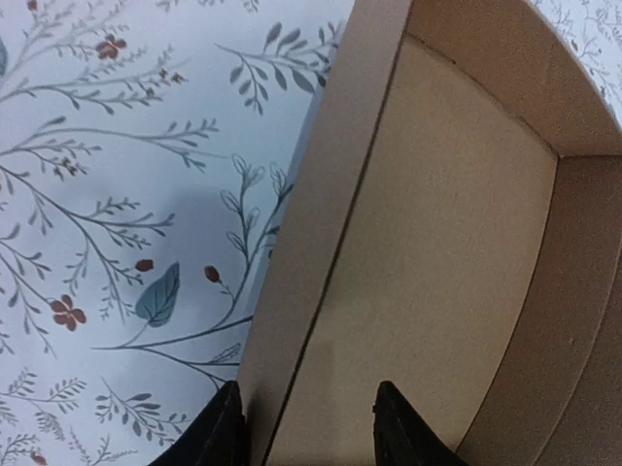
[INFO] pixel (389,340) distance from lens: 152 mm.
[INFO] pixel (422,285) range from camera: 152 mm.
[INFO] camera-to-pixel (477,168) distance: 155 mm.
